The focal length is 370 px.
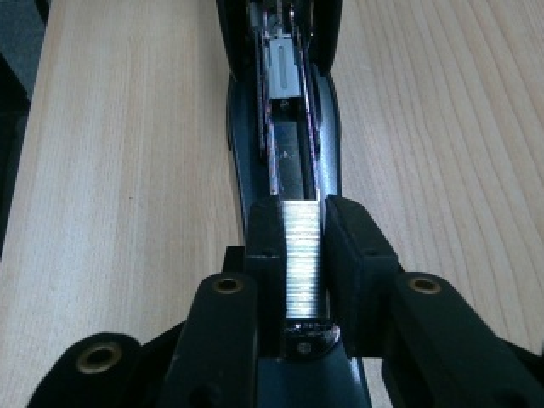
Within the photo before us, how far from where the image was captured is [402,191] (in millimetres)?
171

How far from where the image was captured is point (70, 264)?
0.162 m

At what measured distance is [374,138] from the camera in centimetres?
18.2

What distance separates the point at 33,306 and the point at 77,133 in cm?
8.6

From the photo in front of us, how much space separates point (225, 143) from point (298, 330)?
0.099 meters

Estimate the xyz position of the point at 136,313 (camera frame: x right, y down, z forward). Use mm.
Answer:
(-56, 46, 154)

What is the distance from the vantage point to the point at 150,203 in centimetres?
17.2

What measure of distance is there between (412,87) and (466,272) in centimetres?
9.7

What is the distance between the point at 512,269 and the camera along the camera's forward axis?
0.155m

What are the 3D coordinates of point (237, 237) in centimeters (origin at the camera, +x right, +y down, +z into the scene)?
(-1.6, 1.5, 16.5)

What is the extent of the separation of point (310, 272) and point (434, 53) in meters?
0.163

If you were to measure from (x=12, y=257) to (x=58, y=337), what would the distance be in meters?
0.044

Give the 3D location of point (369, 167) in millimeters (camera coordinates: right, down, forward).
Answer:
(46, -17, 176)

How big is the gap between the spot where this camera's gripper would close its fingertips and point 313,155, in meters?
0.035

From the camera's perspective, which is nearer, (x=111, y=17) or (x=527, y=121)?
(x=527, y=121)

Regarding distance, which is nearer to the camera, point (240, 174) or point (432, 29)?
point (240, 174)

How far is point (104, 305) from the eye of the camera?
0.156 metres

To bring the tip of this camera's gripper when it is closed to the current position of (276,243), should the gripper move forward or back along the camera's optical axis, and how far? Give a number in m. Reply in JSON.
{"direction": "back", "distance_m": 0.032}

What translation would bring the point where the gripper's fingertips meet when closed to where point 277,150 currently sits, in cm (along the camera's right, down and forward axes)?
(-0.6, -2.7, 3.0)

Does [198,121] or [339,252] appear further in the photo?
[198,121]

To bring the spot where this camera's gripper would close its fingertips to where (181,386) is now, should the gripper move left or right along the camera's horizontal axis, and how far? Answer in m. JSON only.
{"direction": "left", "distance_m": 0.021}

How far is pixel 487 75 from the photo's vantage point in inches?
7.59

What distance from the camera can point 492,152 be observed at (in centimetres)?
17.6

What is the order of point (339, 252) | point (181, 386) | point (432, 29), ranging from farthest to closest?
1. point (432, 29)
2. point (339, 252)
3. point (181, 386)

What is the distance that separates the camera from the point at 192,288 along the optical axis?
0.157 meters

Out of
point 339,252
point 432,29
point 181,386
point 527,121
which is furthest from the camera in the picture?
point 432,29

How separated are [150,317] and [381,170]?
0.400ft
